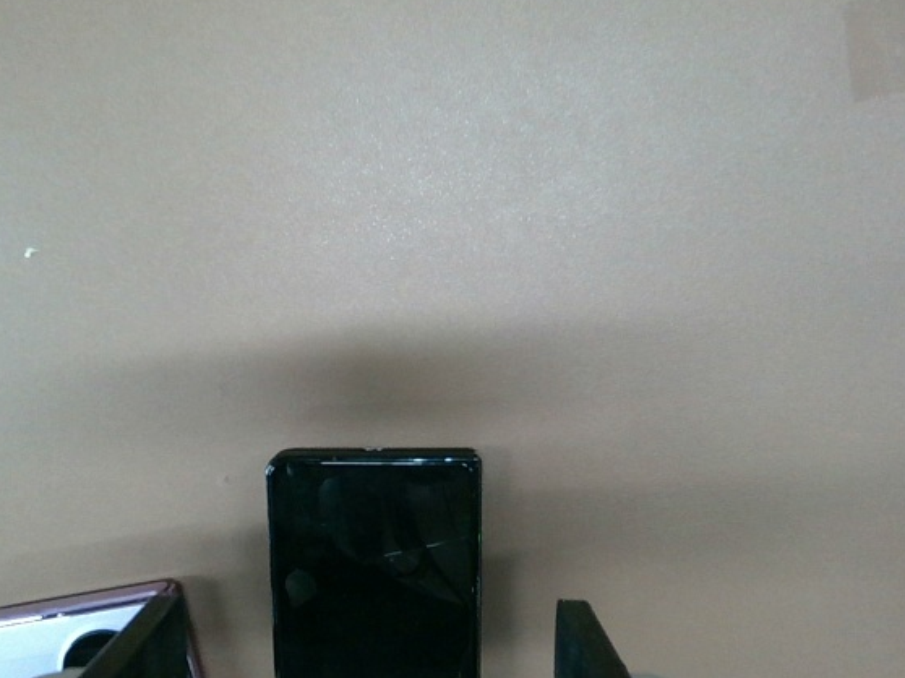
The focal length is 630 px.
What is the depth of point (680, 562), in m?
0.218
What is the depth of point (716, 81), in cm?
19.4
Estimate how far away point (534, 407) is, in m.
0.211
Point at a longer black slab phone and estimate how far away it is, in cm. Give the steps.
Position in the image: (372, 526)
Edges: (273, 603), (479, 603)
Apparent size = 479 − 273 = 206 px
Actual size ≈ 6.9 cm
Depth = focal length × actual size ÷ apparent size = 630 × 6.9 ÷ 206 = 21.1 cm
